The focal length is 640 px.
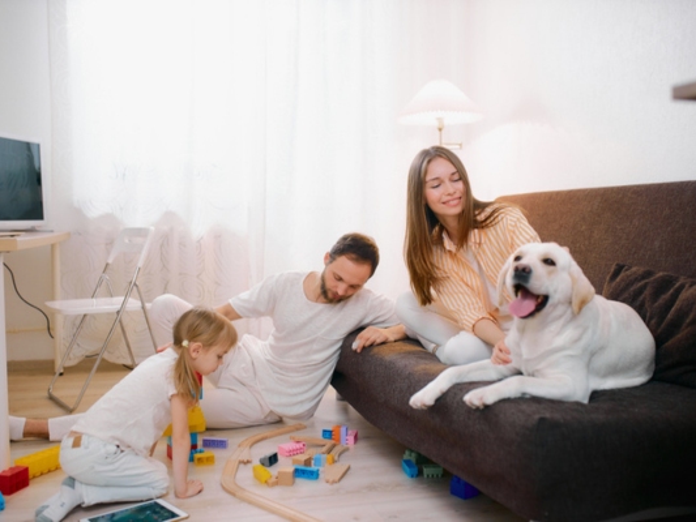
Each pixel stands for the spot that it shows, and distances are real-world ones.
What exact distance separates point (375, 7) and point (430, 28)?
333mm

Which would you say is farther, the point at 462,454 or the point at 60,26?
the point at 60,26

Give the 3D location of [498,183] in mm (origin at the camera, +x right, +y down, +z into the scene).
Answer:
(808, -418, 3414)

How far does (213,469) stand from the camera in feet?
6.50

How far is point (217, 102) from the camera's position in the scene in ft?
10.8

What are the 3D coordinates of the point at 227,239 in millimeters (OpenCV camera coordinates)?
(-627, -113, 3323)

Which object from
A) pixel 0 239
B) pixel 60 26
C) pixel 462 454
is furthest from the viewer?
pixel 60 26

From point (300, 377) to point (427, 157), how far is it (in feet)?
3.00

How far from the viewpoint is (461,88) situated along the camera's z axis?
3.65m

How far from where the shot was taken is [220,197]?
332cm

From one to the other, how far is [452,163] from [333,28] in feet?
5.64

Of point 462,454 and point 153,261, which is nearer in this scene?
point 462,454

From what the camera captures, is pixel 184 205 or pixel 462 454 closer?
pixel 462 454

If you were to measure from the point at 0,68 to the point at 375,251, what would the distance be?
2323mm

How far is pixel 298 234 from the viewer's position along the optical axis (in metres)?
3.46

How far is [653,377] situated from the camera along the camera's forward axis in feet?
5.38

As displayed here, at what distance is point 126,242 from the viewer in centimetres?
304

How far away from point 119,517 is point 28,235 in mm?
1192

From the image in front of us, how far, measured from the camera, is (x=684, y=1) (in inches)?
82.8

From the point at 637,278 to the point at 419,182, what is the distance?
72 centimetres

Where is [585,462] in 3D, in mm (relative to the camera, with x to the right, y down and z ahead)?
(470, 399, 1252)

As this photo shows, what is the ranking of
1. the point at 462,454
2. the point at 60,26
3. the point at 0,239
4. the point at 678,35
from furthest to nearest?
the point at 60,26 → the point at 678,35 → the point at 0,239 → the point at 462,454

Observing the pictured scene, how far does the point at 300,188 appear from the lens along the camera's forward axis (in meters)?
3.45
